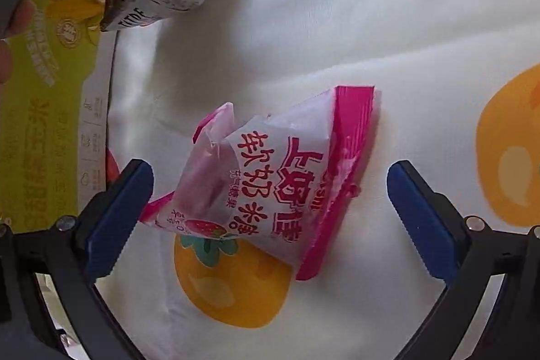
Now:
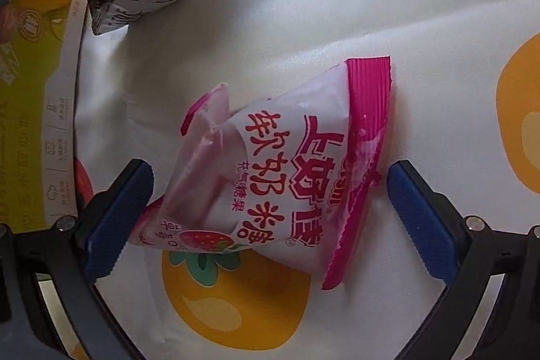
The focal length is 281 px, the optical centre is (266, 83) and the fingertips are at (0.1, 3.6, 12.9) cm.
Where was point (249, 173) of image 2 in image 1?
[241, 179]
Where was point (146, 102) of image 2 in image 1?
[170, 107]
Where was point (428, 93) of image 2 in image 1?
[409, 120]
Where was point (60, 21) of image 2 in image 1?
[95, 28]
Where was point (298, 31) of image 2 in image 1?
[301, 53]
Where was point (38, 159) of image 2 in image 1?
[74, 150]
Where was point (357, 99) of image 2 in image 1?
[341, 122]
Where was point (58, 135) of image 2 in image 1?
[93, 129]
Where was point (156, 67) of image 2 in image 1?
[179, 75]
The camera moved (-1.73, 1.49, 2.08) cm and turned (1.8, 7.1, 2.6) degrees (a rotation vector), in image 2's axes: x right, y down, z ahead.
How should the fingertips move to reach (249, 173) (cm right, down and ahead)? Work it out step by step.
Match in image 1: (241, 179)
Lens distortion: small
Corrected for the turn = (241, 179) rotated by (-1.8, -7.1, -2.6) degrees = (210, 193)
Parallax in x = 210 - 249 = -39 px
Pixels from centre = 210 - 266 = -56 px
Depth = (focal length × move right - pixels from centre × move ahead) / parallax = (281 × (-1.73) - (-56) × 2.08) / (-39) = (-486.13 - (-116.48)) / (-39) = -369.65 / (-39) = 9.5 cm
Right of the camera = (x - centre x) × depth / focal length = (249 - 266) × 9.5 / 281 = -0.6 cm
Down from the camera = (y - centre y) × depth / focal length = (173 - 83) × 9.5 / 281 = 3.0 cm
From the fingertips = (right, down, depth) - fingertips = (-0.6, 3.0, 9.5) - (0.1, 3.6, 12.9) = (-0.7, -0.6, -3.4) cm
Between the fingers? maybe
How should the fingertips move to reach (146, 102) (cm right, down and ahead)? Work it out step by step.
Match in image 1: (170, 107)
Lens distortion: small
Corrected for the turn = (170, 107) rotated by (-1.8, -7.1, -2.6) degrees = (130, 123)
Parallax in y = 123 - 102 = 21 px
Pixels from centre = 123 - 83 = 40 px
Depth = (focal length × move down - pixels from centre × move ahead) / parallax = (281 × 1.49 - 40 × 2.08) / 21 = (418.69 - 83.2) / 21 = 335.49 / 21 = 16.0 cm
Right of the camera ≈ -7.3 cm
Down from the camera ≈ 1.1 cm
From the fingertips = (right, down, depth) - fingertips = (-7.3, 1.1, 16.0) - (0.1, 3.6, 12.9) = (-7.4, -2.5, 3.1) cm
Between the fingers? no
